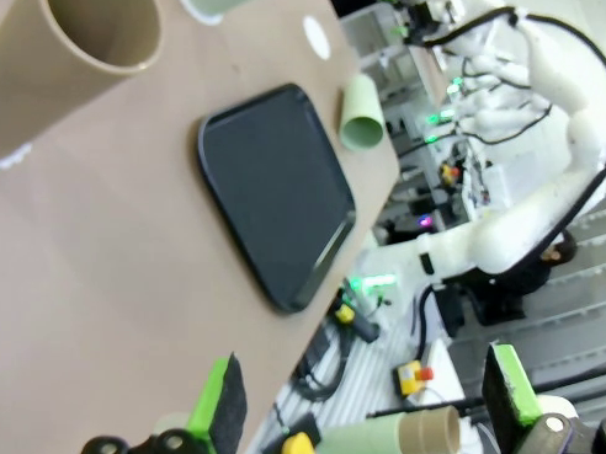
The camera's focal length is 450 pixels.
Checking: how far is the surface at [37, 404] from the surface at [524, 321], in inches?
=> approximately 161.9 inches
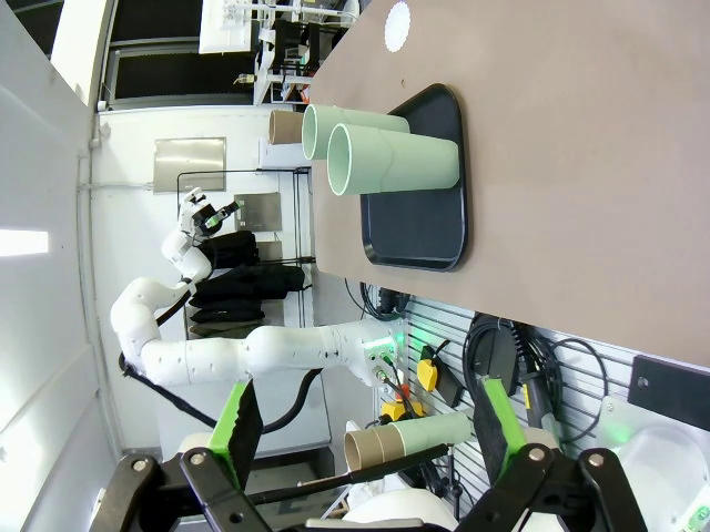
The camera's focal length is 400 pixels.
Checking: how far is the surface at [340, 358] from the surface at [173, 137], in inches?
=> approximately 144.6 inches
